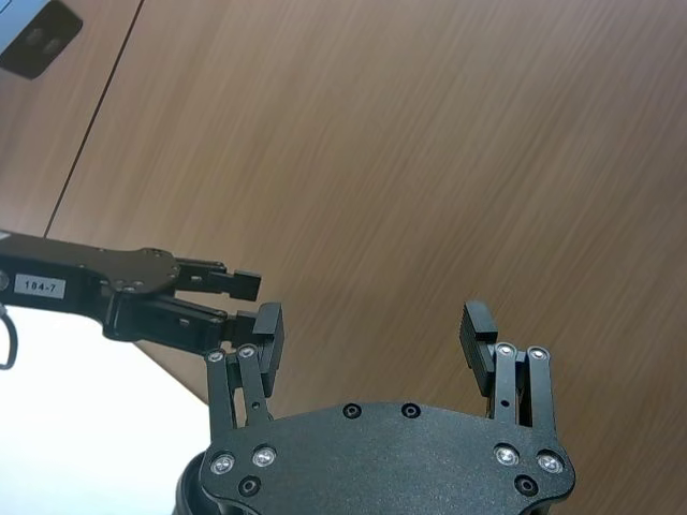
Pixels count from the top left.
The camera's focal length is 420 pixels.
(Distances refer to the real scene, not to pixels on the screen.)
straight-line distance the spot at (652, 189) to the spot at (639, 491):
26 cm.
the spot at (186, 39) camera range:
55 cm.
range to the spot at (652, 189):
37 cm.
